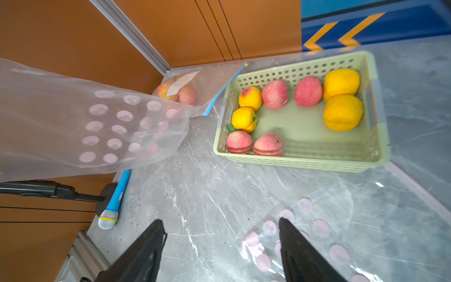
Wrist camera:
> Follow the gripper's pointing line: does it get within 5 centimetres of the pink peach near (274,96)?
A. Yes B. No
B.
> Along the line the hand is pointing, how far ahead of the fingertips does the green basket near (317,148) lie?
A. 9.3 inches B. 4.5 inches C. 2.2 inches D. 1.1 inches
A.
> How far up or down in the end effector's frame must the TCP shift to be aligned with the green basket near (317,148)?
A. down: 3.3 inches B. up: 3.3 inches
A.
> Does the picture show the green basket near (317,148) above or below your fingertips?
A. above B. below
A.
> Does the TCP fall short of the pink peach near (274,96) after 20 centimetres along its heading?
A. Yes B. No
A.
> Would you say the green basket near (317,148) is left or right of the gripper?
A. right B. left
A.
